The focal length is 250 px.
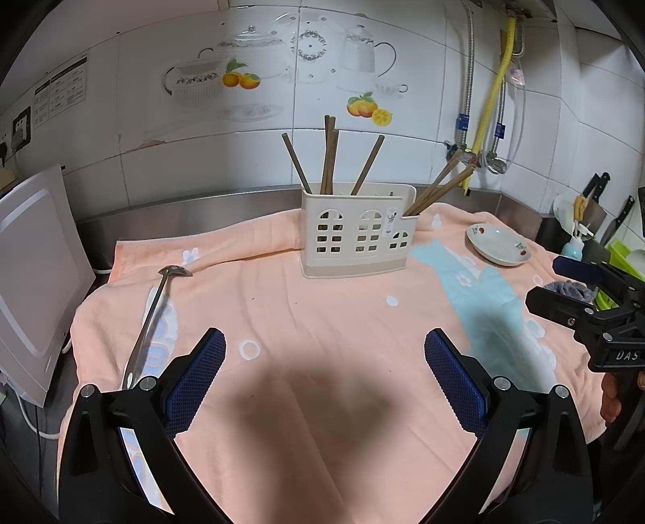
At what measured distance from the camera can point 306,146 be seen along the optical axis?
42.3cm

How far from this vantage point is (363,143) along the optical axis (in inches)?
17.62

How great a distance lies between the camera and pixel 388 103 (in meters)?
0.41

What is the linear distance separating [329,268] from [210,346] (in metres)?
0.31

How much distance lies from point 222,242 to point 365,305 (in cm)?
27.1

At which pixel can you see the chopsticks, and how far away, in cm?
(329, 157), 28.6 cm

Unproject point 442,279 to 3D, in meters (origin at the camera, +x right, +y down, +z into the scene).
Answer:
(0.218, 0.035, 0.424)

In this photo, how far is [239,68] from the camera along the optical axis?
30.3 cm

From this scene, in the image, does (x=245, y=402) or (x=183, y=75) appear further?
(x=183, y=75)

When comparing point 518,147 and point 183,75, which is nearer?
point 183,75

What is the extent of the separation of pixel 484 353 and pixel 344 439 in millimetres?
227

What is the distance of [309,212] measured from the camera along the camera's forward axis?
343 millimetres

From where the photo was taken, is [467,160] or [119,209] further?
[467,160]

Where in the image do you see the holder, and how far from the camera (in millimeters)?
(357, 234), 374 millimeters

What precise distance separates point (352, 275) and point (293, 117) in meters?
0.30

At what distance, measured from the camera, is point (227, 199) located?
403 mm

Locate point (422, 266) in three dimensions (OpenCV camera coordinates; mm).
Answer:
(190, 11, 458)

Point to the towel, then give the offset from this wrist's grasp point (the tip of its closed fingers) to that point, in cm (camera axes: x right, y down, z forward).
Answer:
(323, 323), offset (-0.2, 4.9, 19.4)

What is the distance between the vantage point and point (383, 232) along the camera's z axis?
1.254 feet

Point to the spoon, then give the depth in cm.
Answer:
[152,311], 27.7 cm

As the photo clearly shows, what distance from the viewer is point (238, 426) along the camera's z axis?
0.636ft
